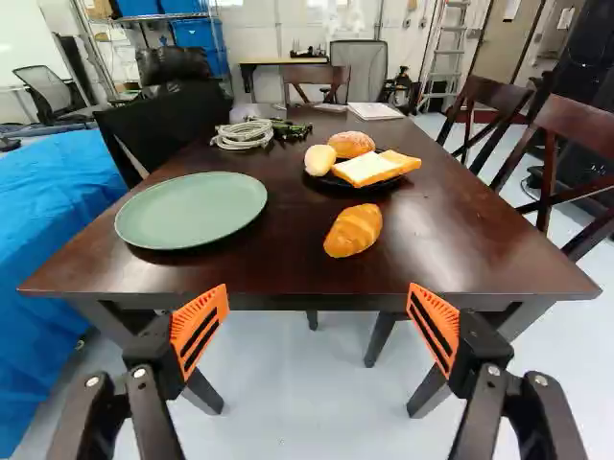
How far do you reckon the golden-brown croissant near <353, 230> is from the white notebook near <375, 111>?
35.4 inches
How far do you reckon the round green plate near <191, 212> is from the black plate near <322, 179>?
10.8 inches
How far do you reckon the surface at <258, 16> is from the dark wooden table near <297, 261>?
169.1 inches
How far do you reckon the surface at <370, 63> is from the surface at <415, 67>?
116.2 inches
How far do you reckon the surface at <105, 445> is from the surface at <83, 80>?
201.6 inches
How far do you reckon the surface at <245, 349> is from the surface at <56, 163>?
52.4 inches
